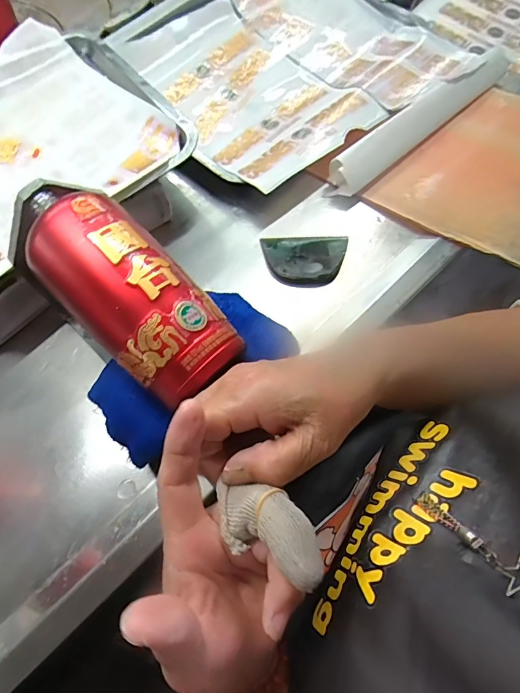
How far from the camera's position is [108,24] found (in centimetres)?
54.6

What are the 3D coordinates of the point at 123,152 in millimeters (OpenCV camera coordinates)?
(-146, -203, 432)

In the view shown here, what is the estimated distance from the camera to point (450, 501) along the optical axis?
222 mm

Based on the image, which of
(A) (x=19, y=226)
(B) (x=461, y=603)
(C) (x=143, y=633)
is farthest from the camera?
(A) (x=19, y=226)

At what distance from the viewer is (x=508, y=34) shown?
632mm

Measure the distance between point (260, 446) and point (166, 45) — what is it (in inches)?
22.49

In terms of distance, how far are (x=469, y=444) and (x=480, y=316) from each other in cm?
11.1

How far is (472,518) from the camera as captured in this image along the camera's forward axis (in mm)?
207

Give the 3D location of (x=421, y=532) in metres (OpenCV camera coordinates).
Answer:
(0.089, 0.104, 0.214)

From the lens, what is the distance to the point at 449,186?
45.0 cm

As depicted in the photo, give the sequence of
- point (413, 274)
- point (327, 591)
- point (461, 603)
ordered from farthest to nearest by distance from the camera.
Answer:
point (413, 274), point (327, 591), point (461, 603)

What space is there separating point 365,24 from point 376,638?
70.2cm

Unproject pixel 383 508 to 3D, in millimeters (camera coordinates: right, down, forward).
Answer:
(74, 100, 235)

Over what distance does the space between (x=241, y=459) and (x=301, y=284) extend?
0.815 feet

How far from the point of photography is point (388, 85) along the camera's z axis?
49.3 centimetres

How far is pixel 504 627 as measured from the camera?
0.147 meters

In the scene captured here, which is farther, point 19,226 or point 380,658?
point 19,226

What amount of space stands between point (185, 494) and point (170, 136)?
36.9cm

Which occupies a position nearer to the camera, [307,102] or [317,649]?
[317,649]

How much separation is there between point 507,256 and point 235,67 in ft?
1.359

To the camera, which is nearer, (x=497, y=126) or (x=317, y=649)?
(x=317, y=649)

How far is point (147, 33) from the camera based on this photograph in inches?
21.51

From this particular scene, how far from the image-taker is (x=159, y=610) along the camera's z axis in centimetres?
14.1
